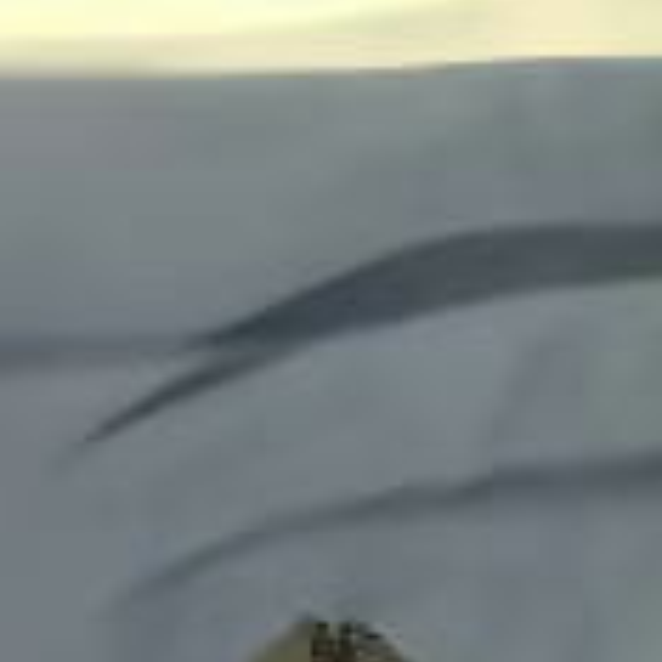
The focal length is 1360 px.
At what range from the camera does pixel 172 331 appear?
278mm

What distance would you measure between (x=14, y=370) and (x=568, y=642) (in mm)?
150

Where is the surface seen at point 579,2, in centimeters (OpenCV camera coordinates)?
(6.1, -8.0, 33.8)

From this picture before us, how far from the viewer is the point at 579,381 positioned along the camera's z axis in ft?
1.083

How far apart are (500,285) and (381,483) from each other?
56 mm

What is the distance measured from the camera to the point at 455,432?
31.1 cm

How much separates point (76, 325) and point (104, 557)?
4.6cm

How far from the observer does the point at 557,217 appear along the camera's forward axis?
33.0 centimetres

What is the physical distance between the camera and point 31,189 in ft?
0.873

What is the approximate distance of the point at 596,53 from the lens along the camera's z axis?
340mm

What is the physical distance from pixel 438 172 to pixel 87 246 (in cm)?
8.6

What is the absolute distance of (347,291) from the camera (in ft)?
0.982

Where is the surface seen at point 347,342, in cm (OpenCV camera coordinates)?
(0.4, 0.3, 29.8)

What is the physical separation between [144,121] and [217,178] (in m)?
0.019

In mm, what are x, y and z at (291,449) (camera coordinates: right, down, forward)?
(-8, 25, 289)

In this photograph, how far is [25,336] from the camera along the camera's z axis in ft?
0.862

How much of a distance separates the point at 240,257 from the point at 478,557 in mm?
89

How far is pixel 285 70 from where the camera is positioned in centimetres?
29.6
